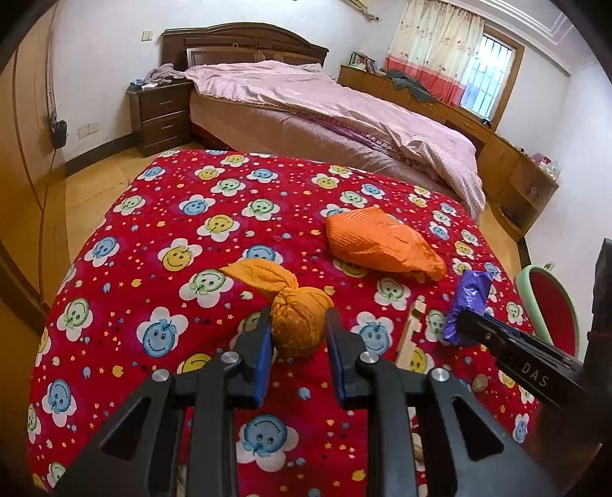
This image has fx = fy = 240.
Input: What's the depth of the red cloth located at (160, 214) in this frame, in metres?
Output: That's 0.215 metres.
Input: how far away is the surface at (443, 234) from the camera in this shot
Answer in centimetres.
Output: It's roughly 29.9 centimetres from the lens.
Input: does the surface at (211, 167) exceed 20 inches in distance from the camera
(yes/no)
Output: no
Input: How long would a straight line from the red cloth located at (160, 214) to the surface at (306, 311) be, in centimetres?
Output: Just about 20.0 centimetres.
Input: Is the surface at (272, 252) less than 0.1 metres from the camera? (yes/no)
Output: no
